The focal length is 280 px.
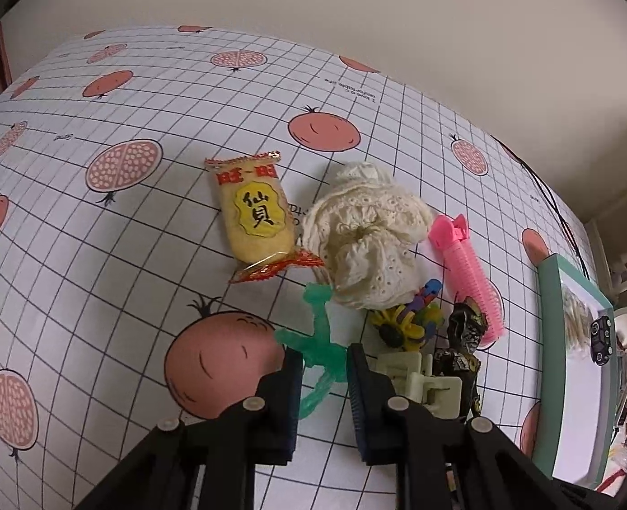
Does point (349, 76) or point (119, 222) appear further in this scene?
point (349, 76)

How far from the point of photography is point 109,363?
0.12 metres

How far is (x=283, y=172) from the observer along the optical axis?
20.1cm

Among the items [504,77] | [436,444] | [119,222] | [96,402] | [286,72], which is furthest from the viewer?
[504,77]

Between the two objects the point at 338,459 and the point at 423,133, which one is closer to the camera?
the point at 338,459

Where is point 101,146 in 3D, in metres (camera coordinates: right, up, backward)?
(-0.184, 0.100, -0.176)

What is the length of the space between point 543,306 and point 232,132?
1.128 feet

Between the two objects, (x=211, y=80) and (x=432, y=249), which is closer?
(x=432, y=249)

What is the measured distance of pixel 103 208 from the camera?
154 millimetres

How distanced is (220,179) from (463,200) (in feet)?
0.73

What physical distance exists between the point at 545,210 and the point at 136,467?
49.5cm

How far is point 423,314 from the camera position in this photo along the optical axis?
0.461 ft

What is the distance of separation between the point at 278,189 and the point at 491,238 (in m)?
0.21

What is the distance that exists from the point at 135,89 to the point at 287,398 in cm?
32.5

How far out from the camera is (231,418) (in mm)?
64

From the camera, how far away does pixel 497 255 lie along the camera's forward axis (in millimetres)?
226

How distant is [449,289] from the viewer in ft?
0.63

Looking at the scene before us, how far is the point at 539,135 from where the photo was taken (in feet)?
1.15

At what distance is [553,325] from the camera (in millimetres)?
192

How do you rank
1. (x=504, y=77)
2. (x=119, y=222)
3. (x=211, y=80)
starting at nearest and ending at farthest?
1. (x=119, y=222)
2. (x=211, y=80)
3. (x=504, y=77)

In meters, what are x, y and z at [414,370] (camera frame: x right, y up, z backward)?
(0.051, -0.057, -0.124)

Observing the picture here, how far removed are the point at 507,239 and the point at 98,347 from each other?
14.16 inches

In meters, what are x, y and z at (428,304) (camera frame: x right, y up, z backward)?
(0.065, -0.027, -0.145)
